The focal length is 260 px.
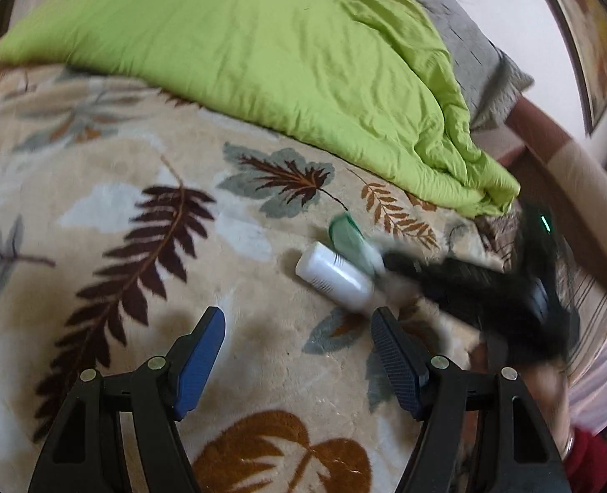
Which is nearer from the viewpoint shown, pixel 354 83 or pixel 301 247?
pixel 301 247

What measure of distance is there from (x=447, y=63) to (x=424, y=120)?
203 millimetres

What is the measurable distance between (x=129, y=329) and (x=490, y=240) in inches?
29.32

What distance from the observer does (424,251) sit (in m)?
0.32

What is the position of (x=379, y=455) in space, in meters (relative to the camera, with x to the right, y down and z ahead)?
(0.053, 0.144, 0.127)

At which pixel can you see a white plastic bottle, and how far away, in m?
(334,277), 0.189 m

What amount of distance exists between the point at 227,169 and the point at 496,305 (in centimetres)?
25.7

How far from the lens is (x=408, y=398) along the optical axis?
71mm

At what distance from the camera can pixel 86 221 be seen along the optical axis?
0.383 ft

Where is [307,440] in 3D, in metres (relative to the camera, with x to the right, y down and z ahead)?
(0.003, 0.115, 0.120)

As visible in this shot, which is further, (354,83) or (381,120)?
(381,120)

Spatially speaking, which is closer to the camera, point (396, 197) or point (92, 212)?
point (92, 212)

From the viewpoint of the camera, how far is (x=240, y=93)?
0.953 ft

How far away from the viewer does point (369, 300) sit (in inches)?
8.09

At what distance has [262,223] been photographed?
21.6cm

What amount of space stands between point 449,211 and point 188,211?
1.850 feet

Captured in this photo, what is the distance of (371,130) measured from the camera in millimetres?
413

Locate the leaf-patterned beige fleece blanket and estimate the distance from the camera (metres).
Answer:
(142, 166), 0.168 metres

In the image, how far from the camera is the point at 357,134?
387 mm
